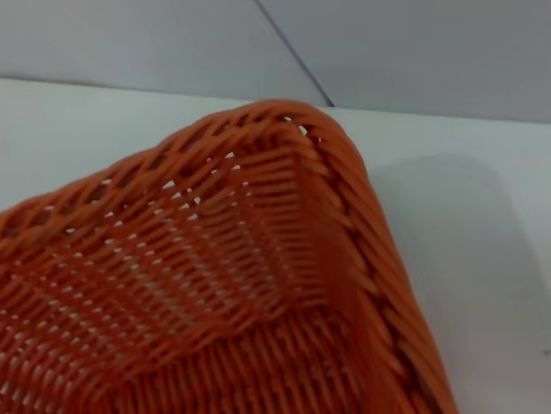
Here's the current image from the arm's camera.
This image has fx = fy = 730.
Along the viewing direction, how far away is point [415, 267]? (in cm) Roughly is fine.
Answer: 31cm
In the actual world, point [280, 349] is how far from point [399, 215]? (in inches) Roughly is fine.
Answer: 3in
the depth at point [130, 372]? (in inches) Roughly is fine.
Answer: 13in
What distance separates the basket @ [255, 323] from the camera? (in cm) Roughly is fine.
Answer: 32cm
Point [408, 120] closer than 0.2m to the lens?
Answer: no
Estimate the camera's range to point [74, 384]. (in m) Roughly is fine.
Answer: 0.33m
